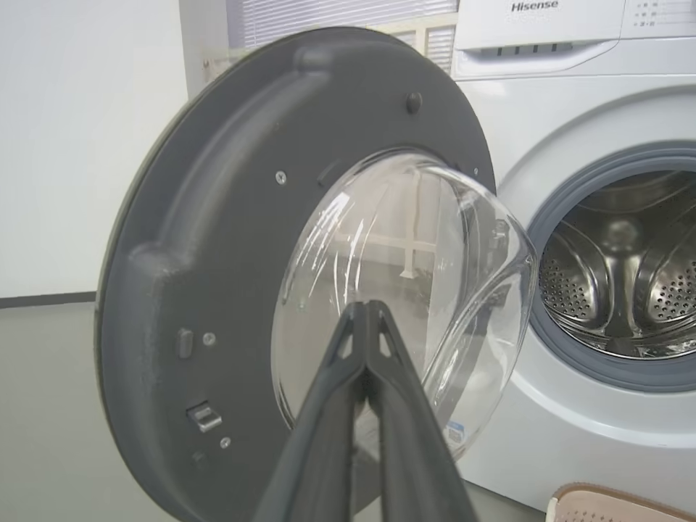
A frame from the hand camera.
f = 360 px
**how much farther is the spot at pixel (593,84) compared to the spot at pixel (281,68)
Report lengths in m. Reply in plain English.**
Roughly 0.179m farther from the camera.

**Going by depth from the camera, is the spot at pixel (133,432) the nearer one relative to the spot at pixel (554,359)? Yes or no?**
yes

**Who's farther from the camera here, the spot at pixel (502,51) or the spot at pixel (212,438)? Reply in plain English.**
It would be the spot at pixel (502,51).

